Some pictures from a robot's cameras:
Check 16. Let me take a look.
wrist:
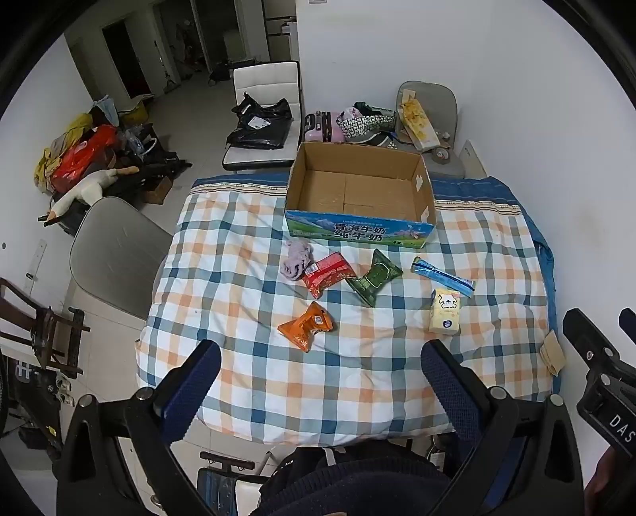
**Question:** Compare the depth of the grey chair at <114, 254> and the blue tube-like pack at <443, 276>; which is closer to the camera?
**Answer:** Should be the blue tube-like pack.

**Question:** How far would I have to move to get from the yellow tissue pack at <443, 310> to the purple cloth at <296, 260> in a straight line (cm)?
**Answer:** Roughly 31.1 cm.

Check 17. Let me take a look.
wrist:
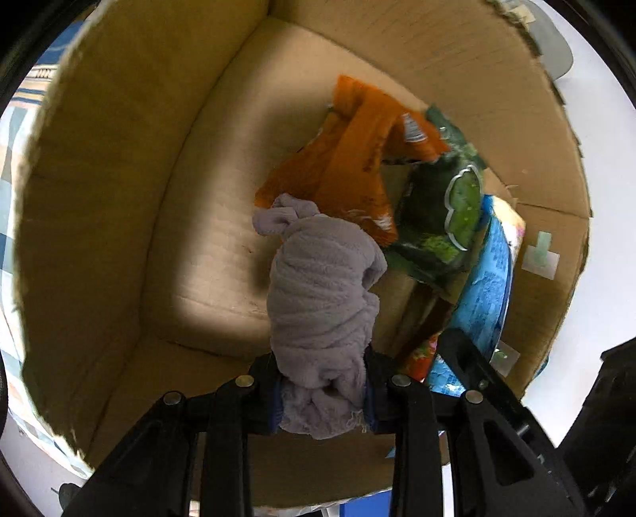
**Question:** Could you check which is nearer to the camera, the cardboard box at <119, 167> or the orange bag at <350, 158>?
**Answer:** The cardboard box is in front.

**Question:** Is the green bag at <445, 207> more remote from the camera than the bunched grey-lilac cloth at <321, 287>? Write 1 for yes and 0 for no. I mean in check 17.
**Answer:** 1

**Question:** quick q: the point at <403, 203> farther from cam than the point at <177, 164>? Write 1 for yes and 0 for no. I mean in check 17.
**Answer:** 1

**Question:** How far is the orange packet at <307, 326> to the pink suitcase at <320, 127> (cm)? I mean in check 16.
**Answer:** Straight line: 105.7 cm.

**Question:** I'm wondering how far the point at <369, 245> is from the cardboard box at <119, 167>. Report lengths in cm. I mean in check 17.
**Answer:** approx 10.4 cm

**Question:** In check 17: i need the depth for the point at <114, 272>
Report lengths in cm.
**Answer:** 8.7 cm or so.

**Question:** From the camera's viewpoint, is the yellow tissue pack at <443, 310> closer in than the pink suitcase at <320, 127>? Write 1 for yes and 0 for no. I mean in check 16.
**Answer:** 1

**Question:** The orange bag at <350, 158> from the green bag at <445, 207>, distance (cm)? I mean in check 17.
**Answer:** Somewhere around 6.7 cm.

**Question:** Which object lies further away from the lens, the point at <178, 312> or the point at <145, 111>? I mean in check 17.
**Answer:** The point at <178, 312>, it's more distant.

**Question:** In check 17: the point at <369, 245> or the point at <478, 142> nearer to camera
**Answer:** That would be the point at <369, 245>.

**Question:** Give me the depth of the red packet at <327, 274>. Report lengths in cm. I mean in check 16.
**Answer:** I'd estimate 47.6 cm.

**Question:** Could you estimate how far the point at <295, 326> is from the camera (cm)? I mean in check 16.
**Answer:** 42.6 cm from the camera.

